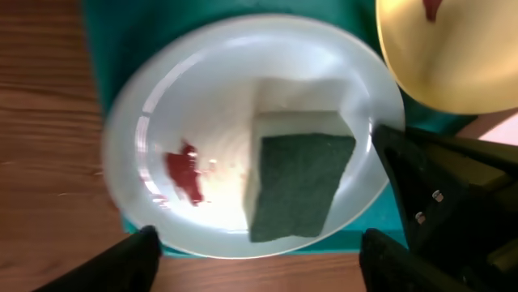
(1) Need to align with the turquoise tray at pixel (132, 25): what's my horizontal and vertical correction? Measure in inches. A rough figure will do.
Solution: left 2 inches / up 3 inches
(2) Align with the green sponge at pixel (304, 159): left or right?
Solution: right
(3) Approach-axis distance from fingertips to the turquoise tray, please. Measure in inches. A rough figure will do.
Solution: 3 inches
